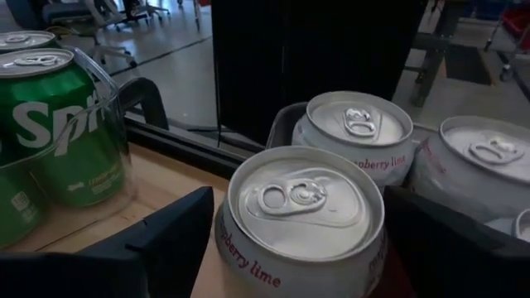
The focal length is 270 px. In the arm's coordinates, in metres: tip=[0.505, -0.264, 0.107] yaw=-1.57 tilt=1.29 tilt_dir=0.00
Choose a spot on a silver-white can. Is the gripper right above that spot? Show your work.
Silver-white can: pixel (302, 206)
Where the gripper would land: (291, 196)
Gap right in the picture ≈ 0.002 m
Gap up in the picture ≈ -0.014 m
Picture right, in the arm's axes = (cos(yaw), sin(yaw)) = (cos(-1.57), sin(-1.57)) = (0.001, -1.000)
Picture up, in the arm's axes = (-sin(yaw), cos(yaw)) = (1.000, 0.001)
Move = gap right · picture right + gap up · picture up = 0.002 · (0.001, -1.000) + (-0.014) · (1.000, 0.001) = (-0.014, -0.002) m
Target = tip + move = (0.505, -0.264) + (-0.014, -0.002) = (0.491, -0.266) m
Distance to move = √((-0.014)² + (-0.002)²) = 0.014 m
Lined up (within 0.02 m)? 0.014 < 0.02, so yes
